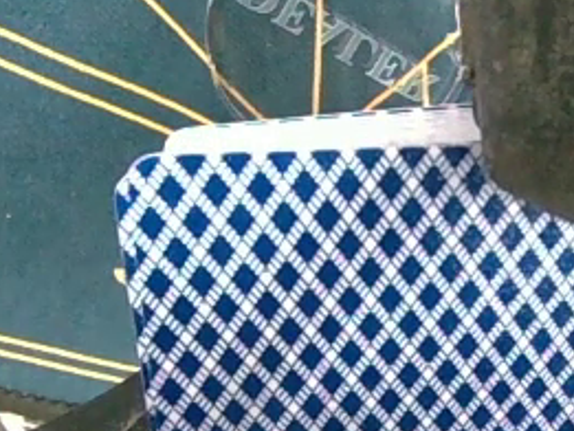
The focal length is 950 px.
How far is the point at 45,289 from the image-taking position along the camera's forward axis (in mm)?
268

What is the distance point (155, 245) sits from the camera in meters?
0.092

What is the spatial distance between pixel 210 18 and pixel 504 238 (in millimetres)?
151

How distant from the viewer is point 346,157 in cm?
8.9

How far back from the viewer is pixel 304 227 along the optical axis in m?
0.092

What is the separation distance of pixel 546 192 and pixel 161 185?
0.036 meters

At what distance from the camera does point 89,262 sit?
10.39 inches

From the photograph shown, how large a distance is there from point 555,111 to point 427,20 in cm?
16.7

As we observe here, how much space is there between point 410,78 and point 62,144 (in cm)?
8.7

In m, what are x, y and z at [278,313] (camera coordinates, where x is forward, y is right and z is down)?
(0.095, 0.000, 0.010)

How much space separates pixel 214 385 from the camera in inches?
3.89

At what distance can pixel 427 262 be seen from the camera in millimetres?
92

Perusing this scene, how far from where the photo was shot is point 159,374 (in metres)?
0.098

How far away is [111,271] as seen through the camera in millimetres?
265

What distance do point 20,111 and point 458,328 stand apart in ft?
0.570

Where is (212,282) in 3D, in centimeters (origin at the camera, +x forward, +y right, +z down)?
(9.4, -0.7, 0.6)

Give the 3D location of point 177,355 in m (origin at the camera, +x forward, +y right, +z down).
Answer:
(0.097, -0.010, 0.014)

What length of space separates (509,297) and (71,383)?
0.210 meters
